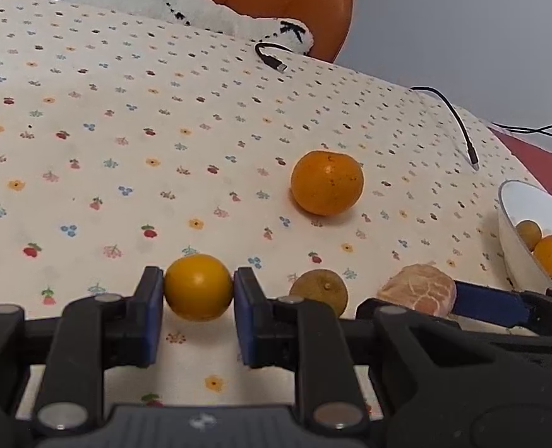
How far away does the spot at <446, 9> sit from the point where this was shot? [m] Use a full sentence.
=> The spot at <446, 9> has a depth from the camera of 1.28 meters.
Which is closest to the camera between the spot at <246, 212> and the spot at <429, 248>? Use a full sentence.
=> Looking at the spot at <246, 212> and the spot at <429, 248>, the camera sits closer to the spot at <246, 212>.
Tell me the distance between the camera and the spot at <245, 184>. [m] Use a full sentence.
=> The spot at <245, 184> sits 0.28 meters from the camera.
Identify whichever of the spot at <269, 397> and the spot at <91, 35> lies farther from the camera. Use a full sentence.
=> Ranking the spot at <269, 397> and the spot at <91, 35> by depth, the farther comes out as the spot at <91, 35>.
